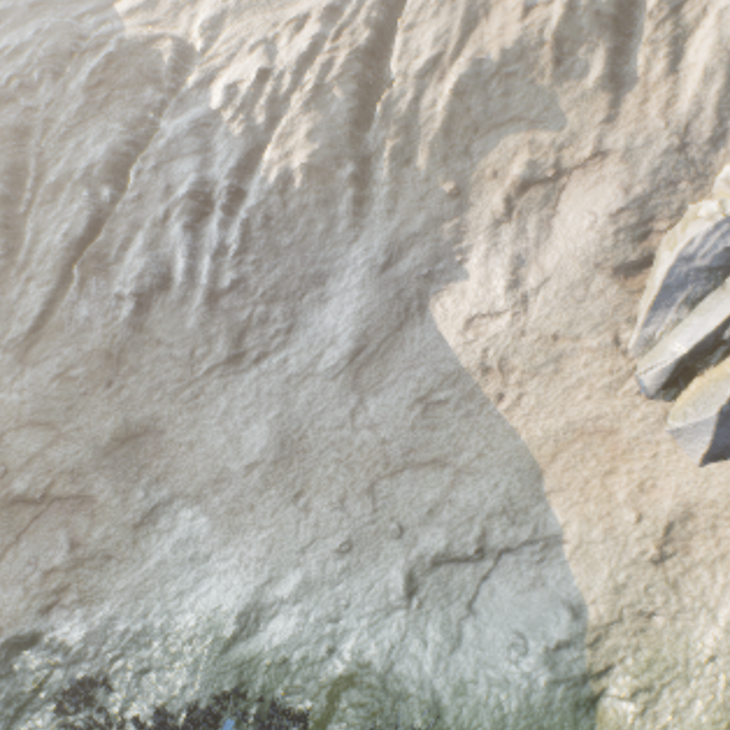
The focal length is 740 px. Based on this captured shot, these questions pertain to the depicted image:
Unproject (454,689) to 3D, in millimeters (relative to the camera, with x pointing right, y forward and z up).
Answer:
(1604, 13216, -5949)

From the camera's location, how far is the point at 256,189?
2841 cm

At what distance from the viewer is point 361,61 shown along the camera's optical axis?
33140 mm

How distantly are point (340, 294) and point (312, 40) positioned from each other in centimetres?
1665

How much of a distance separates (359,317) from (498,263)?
14.3ft

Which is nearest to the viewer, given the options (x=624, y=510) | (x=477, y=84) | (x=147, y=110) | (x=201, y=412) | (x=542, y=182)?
(x=624, y=510)

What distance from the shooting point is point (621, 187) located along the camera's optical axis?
23113mm

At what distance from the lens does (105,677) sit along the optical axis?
15.1 meters

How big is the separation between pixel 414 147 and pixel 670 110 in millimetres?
8065

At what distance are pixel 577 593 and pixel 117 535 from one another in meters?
11.8

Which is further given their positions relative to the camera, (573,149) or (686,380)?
(573,149)

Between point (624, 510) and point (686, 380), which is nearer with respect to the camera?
point (624, 510)

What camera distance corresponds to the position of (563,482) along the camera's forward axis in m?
16.6

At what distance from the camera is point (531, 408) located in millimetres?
18764

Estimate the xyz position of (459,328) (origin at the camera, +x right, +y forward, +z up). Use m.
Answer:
(2.57, 22.08, 0.89)

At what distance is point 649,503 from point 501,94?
1741 cm

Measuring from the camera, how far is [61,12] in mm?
49856

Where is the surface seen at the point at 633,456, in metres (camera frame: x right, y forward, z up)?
(5.61, 16.51, -2.07)

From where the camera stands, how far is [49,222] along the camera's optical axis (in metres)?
31.2

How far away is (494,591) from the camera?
1486 cm

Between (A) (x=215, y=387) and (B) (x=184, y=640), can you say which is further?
(A) (x=215, y=387)

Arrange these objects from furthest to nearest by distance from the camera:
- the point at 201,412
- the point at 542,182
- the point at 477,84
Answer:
the point at 477,84
the point at 542,182
the point at 201,412

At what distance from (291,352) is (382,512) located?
7.51 meters
